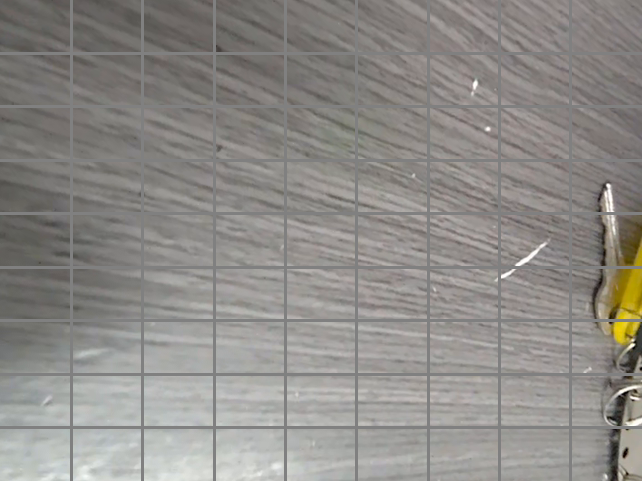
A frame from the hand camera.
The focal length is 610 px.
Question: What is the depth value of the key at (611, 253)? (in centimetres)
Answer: 20.7

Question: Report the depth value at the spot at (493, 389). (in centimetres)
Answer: 19.2

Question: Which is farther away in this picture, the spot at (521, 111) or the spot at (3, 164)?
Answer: spot at (521, 111)

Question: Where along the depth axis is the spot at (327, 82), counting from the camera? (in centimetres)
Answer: 13.7

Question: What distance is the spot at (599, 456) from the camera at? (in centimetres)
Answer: 23.5

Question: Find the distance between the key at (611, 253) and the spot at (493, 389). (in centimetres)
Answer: 6.5

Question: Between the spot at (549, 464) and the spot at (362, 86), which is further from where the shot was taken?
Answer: spot at (549, 464)

